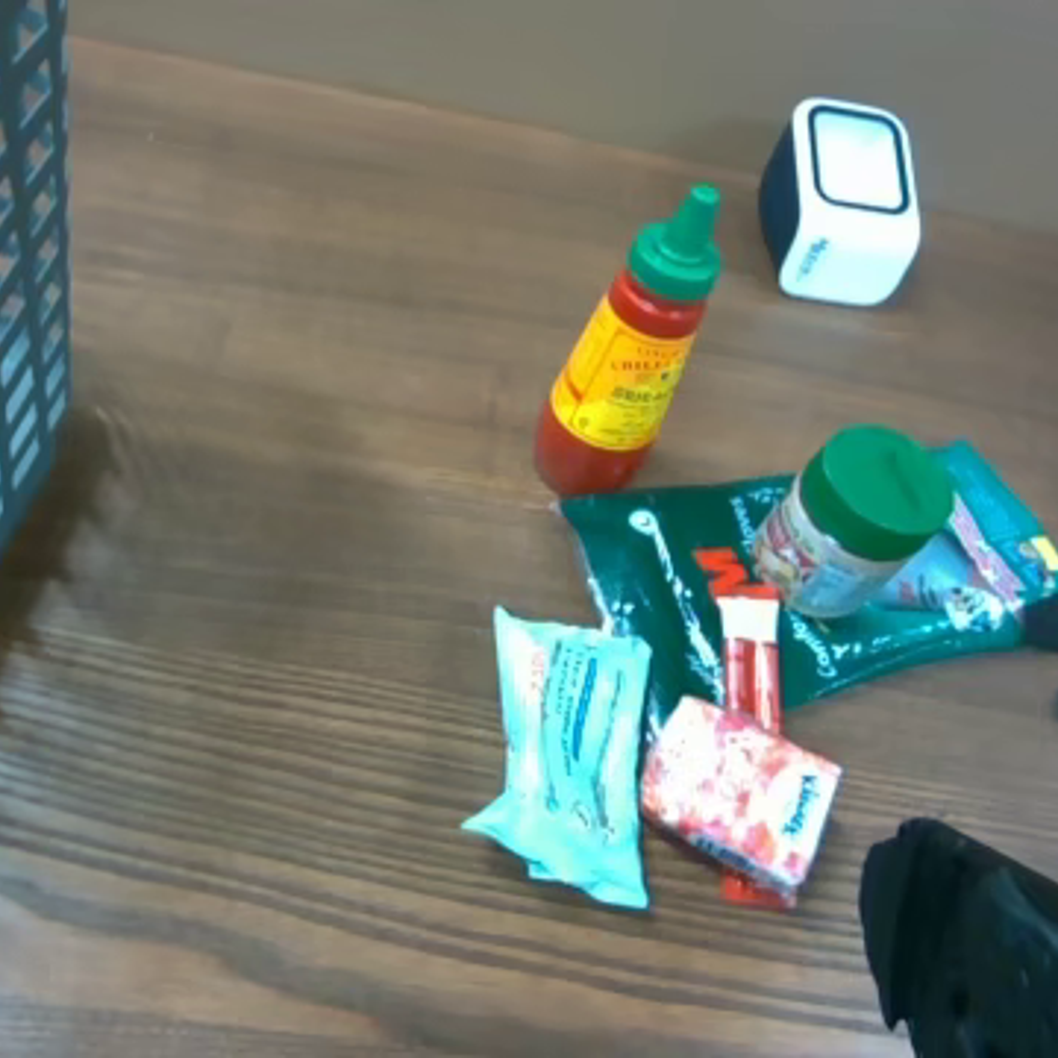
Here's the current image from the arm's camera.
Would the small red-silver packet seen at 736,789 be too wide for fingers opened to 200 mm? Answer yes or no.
No.
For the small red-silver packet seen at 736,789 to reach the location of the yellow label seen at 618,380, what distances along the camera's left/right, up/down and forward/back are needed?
Left 39 mm / up 182 mm / forward 59 mm.
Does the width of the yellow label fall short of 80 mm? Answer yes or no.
Yes.
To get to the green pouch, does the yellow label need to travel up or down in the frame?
Down.
